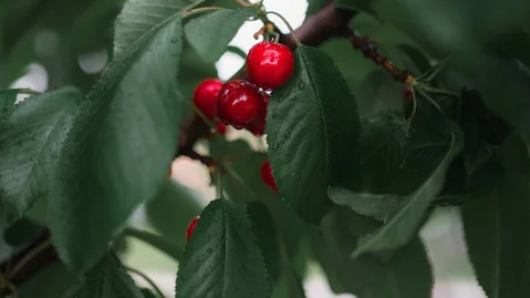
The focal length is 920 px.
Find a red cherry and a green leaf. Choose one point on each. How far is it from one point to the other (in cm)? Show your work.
Red cherry: at (269, 64), depth ≈ 38.8 cm
Green leaf: at (117, 147), depth ≈ 33.2 cm
Gap across the image ≈ 6.5 cm
Depth gap = 38.8 − 33.2 = 5.6 cm
Total distance = √(gap across the image² + depth gap²) = √(6.5² + 5.6²) = 8.6 cm
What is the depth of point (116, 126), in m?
0.336
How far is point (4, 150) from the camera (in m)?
0.405
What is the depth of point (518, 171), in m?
0.417
